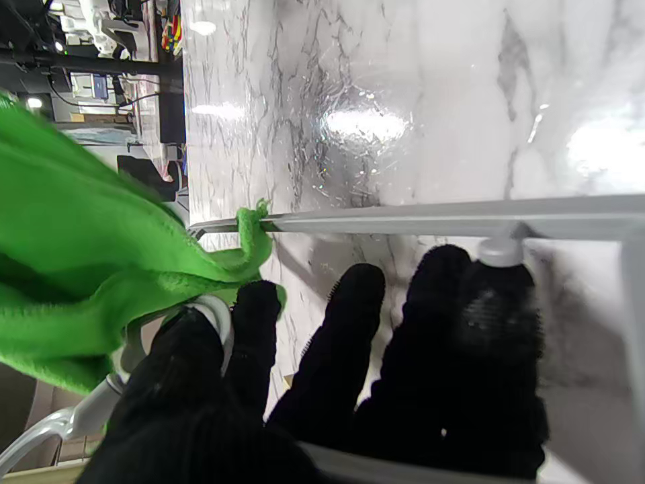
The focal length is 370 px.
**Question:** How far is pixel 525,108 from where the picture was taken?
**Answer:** 0.140 meters

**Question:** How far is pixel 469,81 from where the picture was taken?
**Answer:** 0.160 meters

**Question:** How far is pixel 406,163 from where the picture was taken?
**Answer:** 0.196 meters

